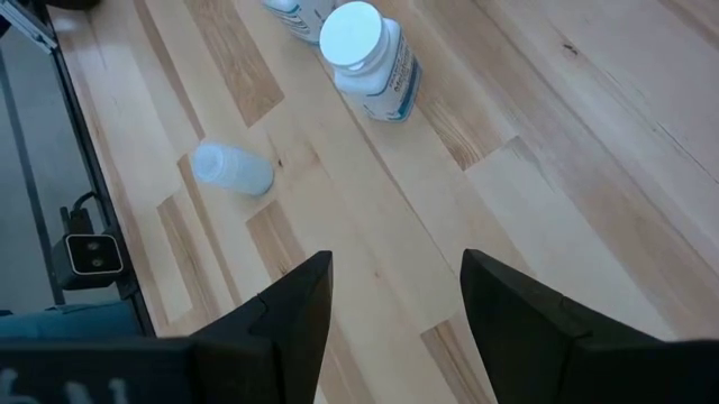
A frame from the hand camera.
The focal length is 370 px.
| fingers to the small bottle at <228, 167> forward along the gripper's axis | 17 centimeters |
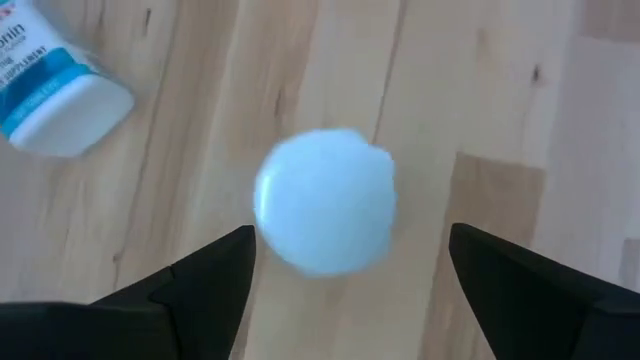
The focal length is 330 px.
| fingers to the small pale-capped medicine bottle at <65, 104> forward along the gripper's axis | 5 centimeters |
